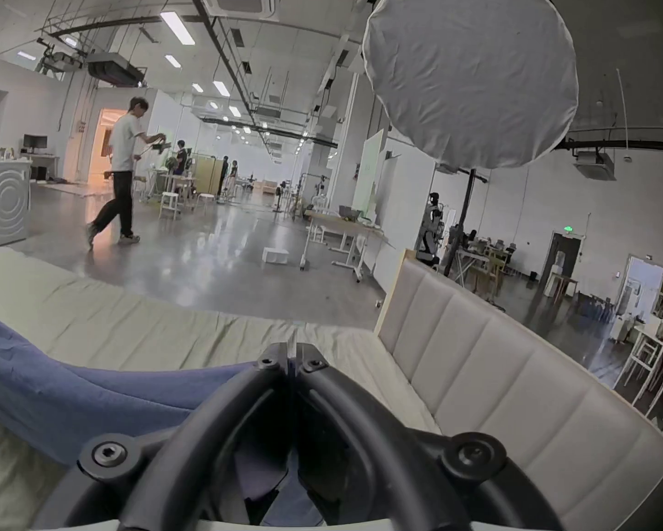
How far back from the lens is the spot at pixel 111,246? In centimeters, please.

223.2cm.

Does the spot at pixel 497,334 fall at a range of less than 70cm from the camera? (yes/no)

Yes.

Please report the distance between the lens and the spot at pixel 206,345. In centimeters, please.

72.4cm.

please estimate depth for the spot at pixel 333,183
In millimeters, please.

5743mm.

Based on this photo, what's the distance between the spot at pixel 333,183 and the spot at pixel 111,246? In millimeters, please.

4659mm.

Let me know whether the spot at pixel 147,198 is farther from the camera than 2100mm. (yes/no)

Yes.

